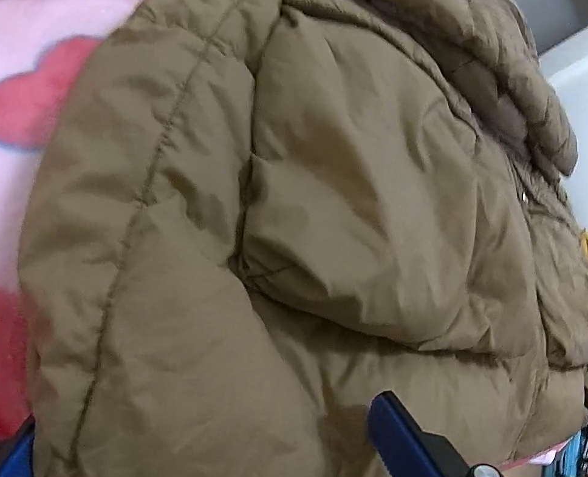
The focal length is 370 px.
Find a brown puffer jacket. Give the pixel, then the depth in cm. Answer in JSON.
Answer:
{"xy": [317, 208], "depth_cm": 12.8}

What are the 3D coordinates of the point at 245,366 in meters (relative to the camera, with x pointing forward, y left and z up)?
(0.100, 0.013, -0.036)

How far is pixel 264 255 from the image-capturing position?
0.122 m

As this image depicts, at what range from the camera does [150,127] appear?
107mm

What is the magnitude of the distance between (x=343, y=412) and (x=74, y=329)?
91mm

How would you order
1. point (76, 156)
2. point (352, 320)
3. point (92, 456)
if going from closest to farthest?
1. point (92, 456)
2. point (76, 156)
3. point (352, 320)

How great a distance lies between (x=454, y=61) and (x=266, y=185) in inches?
10.81

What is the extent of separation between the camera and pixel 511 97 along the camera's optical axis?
0.312 meters

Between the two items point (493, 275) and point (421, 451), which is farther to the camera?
point (493, 275)

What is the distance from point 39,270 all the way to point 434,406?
0.511 ft

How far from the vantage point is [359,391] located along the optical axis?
4.93 inches

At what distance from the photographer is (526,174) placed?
0.330 metres

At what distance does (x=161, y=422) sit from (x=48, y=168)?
80 millimetres

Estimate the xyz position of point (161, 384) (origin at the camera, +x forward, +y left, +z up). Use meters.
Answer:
(0.083, 0.032, -0.036)

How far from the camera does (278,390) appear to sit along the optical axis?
4.14 inches

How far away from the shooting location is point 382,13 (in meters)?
0.267

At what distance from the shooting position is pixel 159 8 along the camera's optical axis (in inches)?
5.16

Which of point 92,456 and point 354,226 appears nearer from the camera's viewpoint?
point 92,456
